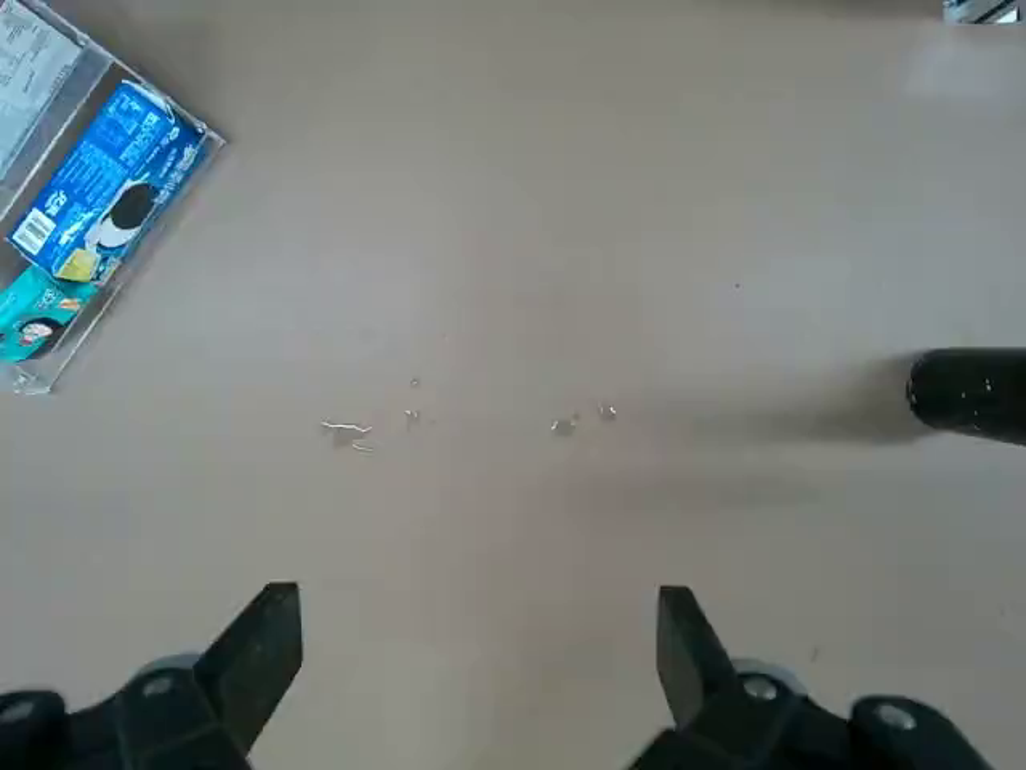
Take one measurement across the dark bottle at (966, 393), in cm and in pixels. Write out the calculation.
Physical size ≈ 8.2 cm
Edges: (966, 348), (966, 433)
Size in pixels = 433 - 348 = 85 px
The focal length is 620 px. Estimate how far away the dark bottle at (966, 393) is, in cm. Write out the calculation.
Distance from the camera = focal length · physical size / size in pixels = 620 · 8.2 / 85 = 59.8 cm
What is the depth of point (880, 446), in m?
0.64
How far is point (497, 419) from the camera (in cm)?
63.3
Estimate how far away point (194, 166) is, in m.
0.60
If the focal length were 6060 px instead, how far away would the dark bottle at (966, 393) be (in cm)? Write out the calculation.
Distance from the camera = focal length · physical size / size in pixels = 6060 · 8.2 / 85 = 584.6 cm
